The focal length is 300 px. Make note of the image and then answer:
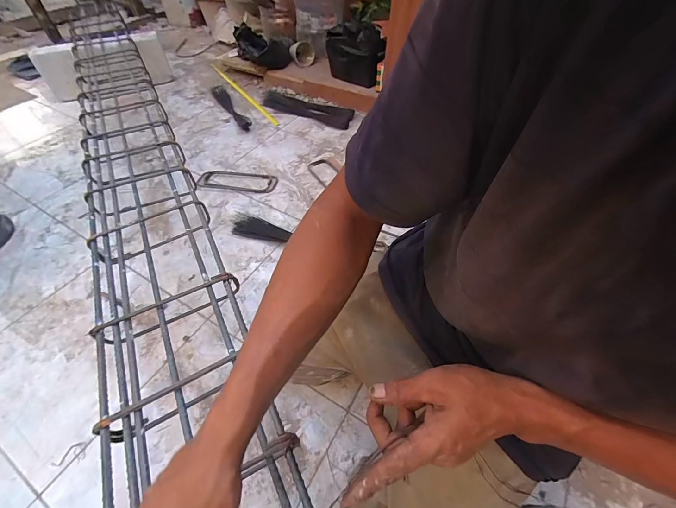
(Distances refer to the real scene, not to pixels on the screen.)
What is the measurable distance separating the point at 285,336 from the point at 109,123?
136.3cm

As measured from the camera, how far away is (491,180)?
19.7 centimetres

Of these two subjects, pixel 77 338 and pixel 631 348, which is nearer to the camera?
pixel 631 348

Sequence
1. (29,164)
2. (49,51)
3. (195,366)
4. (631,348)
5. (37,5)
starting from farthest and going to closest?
(37,5) → (49,51) → (29,164) → (195,366) → (631,348)

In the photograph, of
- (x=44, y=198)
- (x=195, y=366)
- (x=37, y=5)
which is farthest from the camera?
(x=37, y=5)

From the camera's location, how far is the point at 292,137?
1.246m

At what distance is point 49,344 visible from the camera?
2.335ft

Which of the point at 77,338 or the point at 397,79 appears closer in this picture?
the point at 397,79

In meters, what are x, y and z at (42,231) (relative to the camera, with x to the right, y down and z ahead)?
(-0.888, -0.066, 0.916)

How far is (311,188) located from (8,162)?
1.116 metres

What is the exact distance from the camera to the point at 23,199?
1001 mm

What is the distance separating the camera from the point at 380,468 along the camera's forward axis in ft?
0.815

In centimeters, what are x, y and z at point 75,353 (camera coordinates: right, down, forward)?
(-59.9, 22.7, 69.5)

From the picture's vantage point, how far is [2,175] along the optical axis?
1.068 m

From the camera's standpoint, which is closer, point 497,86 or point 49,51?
point 497,86

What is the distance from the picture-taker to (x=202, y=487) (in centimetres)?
23.7

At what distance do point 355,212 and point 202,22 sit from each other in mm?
2406

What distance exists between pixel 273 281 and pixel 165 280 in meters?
0.671

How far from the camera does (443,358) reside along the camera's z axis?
43.9 centimetres

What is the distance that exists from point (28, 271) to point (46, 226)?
0.180m

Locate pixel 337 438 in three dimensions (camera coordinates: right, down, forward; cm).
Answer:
(0.0, 36.4, 60.2)

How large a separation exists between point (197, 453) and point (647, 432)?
351 millimetres

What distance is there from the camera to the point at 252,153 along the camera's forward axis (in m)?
1.181
